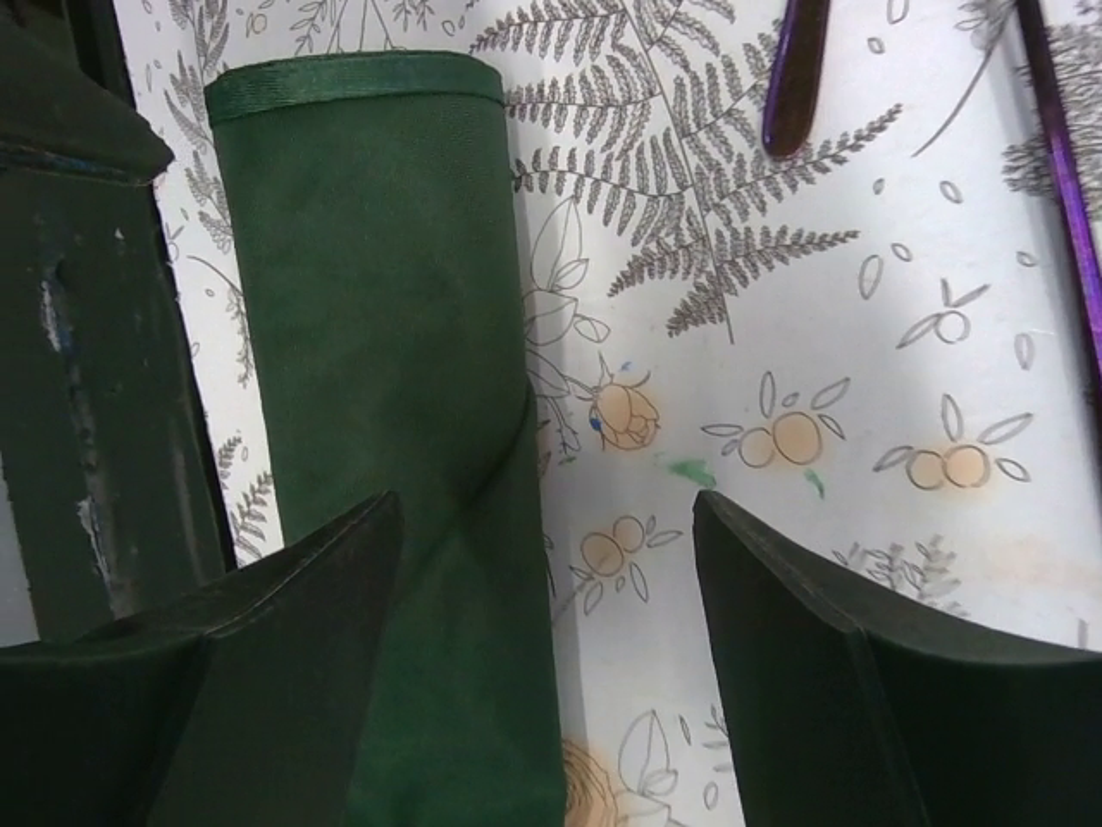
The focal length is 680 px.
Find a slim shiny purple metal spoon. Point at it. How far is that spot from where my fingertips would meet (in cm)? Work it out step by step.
Where the fingertips would meet: at (545, 508), depth ≈ 14.9 cm
Slim shiny purple metal spoon: at (798, 68), depth ≈ 15.7 cm
Forward = object depth - fingertip depth = 15.7 - 14.9 = 0.8 cm
Right of the fingertips ≈ 5.9 cm
Down from the fingertips ≈ -10.2 cm
Distance = √(forward² + right² + down²) = √(0.8² + 5.9² + (-10.2)²) = 11.8 cm
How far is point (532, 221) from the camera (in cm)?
18.7
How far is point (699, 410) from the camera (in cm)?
17.4
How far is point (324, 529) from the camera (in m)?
0.120
